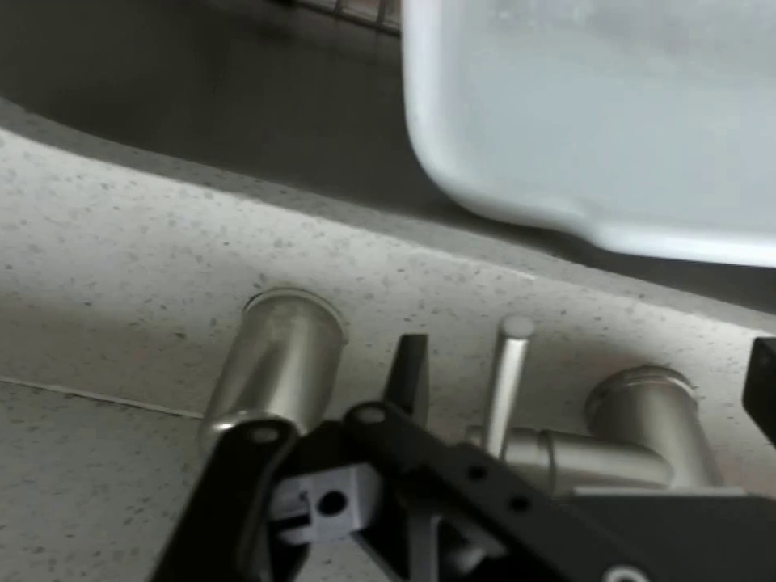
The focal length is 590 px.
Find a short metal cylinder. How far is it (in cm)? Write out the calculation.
Position in the image: (276, 378)
Edge pixels: (226, 360), (329, 400)
Apparent size = sqrt((329 - 226)^2 + (400 - 360)^2) = 110 px
Physical size: about 4.2 cm
Distance from the camera = focal length * physical size / apparent size = 590 * 4.2 / 110 = 22.5 cm
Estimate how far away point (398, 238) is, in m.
0.235
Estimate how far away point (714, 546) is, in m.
0.085
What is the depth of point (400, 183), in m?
0.278
